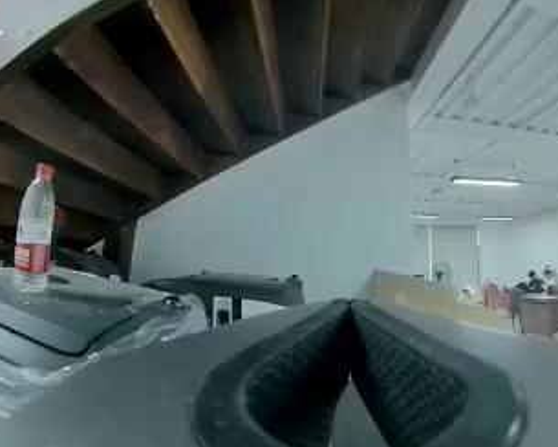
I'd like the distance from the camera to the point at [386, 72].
1455 millimetres.

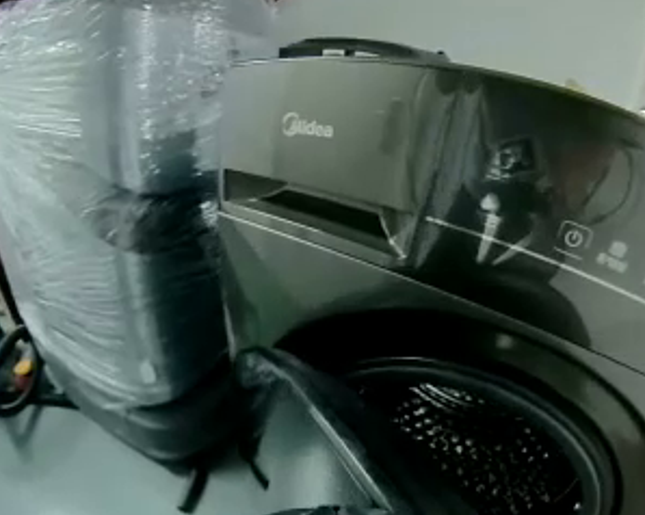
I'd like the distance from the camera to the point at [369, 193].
228 millimetres.

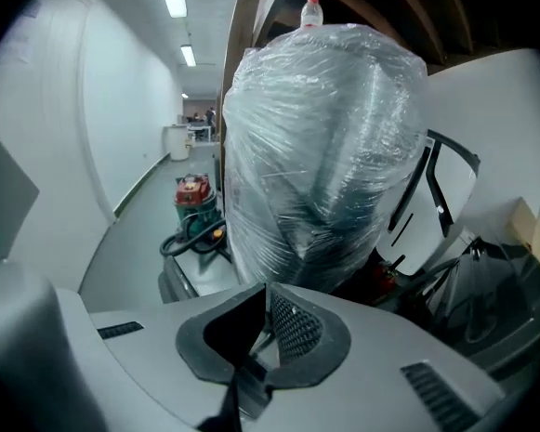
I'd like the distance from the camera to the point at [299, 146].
226 millimetres.

